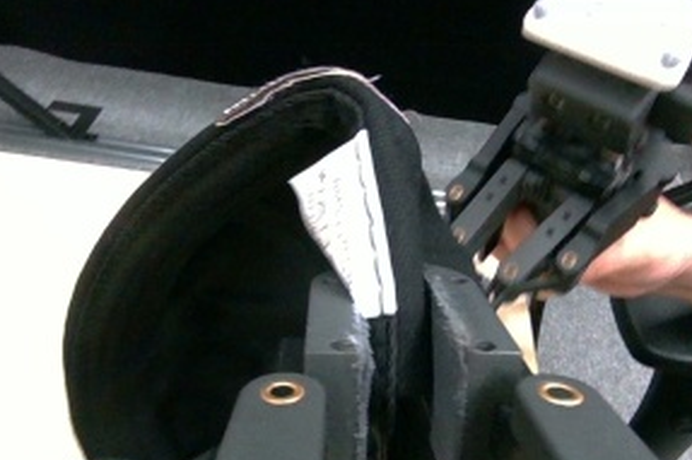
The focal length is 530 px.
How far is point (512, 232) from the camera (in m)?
0.25
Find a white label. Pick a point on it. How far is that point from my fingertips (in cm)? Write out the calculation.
Where the fingertips would meet: pixel (387, 312), depth ≈ 11.4 cm
White label: pixel (336, 186), depth ≈ 9.5 cm
Ahead = object depth − fingertip depth = 9.5 − 11.4 = -1.9 cm
Right of the fingertips ≈ -1.1 cm
Down from the fingertips ≈ -2.4 cm
Distance = √(ahead² + right² + down²) = √((-1.9)² + (-1.1)² + (-2.4)²) = 3.3 cm
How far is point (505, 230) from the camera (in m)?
0.26
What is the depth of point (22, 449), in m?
0.28
